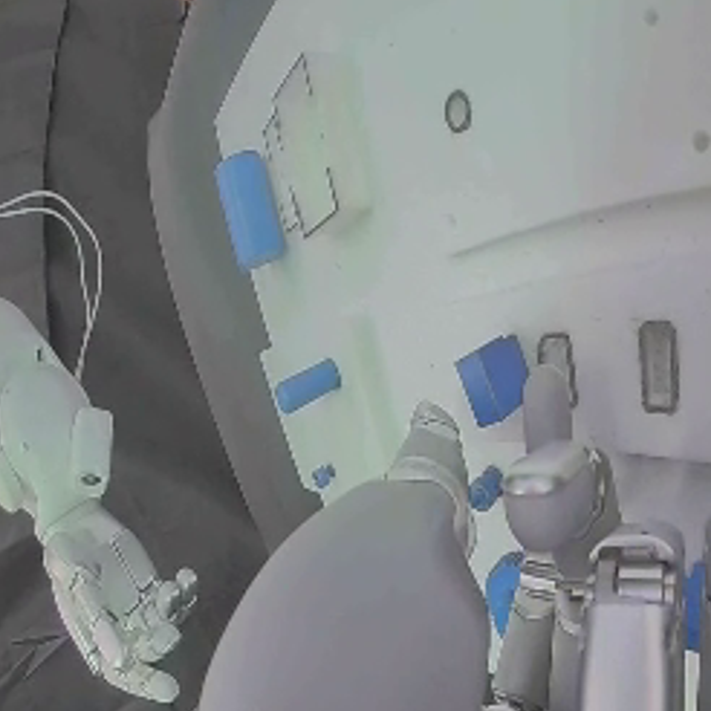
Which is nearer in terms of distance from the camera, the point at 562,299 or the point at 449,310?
the point at 562,299

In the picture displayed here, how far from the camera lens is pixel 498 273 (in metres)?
0.146

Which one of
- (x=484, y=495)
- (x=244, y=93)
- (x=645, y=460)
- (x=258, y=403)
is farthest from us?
(x=258, y=403)

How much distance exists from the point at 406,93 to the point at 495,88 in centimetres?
4.7

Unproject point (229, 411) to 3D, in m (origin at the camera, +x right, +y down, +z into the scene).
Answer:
(-0.189, 0.059, 0.590)

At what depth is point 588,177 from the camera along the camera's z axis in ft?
0.340

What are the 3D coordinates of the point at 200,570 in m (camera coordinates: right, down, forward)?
(-0.509, 0.494, 1.135)

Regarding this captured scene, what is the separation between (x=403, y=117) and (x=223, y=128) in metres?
0.229

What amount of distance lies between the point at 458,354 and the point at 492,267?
3.7 centimetres

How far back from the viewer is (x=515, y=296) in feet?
0.450

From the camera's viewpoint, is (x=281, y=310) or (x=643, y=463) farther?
(x=281, y=310)

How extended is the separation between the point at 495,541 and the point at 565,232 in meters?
0.134

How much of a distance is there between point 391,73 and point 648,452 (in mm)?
161

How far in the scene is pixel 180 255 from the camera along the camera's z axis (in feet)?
1.920

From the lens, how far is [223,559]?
1184mm

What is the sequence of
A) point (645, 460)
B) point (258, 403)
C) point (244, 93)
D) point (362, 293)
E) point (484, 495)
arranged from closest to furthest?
point (645, 460) < point (484, 495) < point (362, 293) < point (244, 93) < point (258, 403)

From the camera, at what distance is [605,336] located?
0.359 ft

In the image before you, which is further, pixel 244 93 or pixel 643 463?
pixel 244 93

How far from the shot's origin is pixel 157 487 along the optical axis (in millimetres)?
1089

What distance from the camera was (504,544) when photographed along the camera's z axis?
184 mm

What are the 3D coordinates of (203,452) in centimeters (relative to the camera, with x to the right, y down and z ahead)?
(-46.5, 20.8, 116.8)

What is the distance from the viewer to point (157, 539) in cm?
108.1

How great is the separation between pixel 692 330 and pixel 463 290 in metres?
0.093
